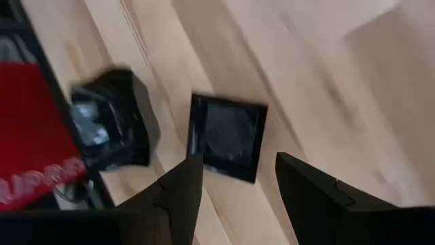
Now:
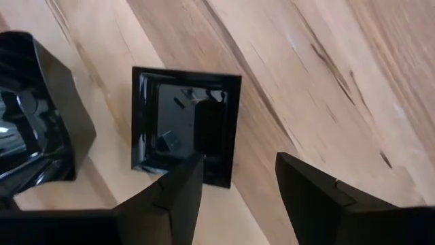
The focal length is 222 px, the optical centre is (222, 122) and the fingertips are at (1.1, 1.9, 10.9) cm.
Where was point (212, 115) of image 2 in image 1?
[245, 130]
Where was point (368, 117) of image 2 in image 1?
[368, 142]
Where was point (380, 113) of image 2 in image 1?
[377, 142]
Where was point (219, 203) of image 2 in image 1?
[246, 196]
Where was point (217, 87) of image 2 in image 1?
[250, 110]
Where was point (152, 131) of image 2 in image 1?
[201, 138]
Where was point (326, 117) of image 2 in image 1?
[334, 139]
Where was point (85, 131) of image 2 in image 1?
[153, 131]
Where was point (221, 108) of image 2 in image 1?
[252, 125]
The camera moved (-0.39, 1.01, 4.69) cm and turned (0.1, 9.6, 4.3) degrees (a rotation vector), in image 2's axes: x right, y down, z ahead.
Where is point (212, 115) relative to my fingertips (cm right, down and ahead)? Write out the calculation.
Same point in image 1: (245, 130)
Lens distortion: small
Without the rotation = (245, 130) rotated by (-0.1, -9.6, -4.3) degrees = (208, 130)
Disparity in y = 130 - 115 = 15 px
Pixels from centre = 130 - 122 = 8 px
Depth = (focal length · move down - pixels from centre · move ahead) / disparity = (222 · 1.01 - 8 · 4.69) / 15 = (224.22 - 37.52) / 15 = 186.7 / 15 = 12.4 cm
Right of the camera = (x - centre x) · depth / focal length = (212 - 222) · 12.4 / 222 = -0.6 cm
Down from the camera = (y - centre y) · depth / focal length = (115 - 122) · 12.4 / 222 = -0.4 cm
From the fingertips = (right, down, depth) - fingertips = (-0.6, -0.4, 12.4) - (1.1, 1.9, 10.9) = (-1.7, -2.3, 1.5) cm
Between the fingers? no
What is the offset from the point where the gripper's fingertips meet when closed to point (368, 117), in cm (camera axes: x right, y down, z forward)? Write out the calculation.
Same point in image 1: (368, 142)
Lens distortion: small
Without the rotation = (368, 142) rotated by (-0.1, -9.6, -4.3) degrees = (321, 132)
Disparity in x = 321 - 368 = -47 px
Pixels from centre = 321 - 222 = 99 px
Depth = (focal length · move right - pixels from centre · move ahead) / disparity = (222 · (-0.39) - 99 · 4.69) / (-47) = (-86.58 - 464.31) / (-47) = -550.89 / (-47) = 11.7 cm
Right of the camera = (x - centre x) · depth / focal length = (368 - 222) · 11.7 / 222 = 7.7 cm
Down from the camera = (y - centre y) · depth / focal length = (117 - 122) · 11.7 / 222 = -0.3 cm
From the fingertips = (right, down, depth) - fingertips = (7.7, -0.3, 11.7) - (1.1, 1.9, 10.9) = (6.6, -2.2, 0.8) cm
Between the fingers? no
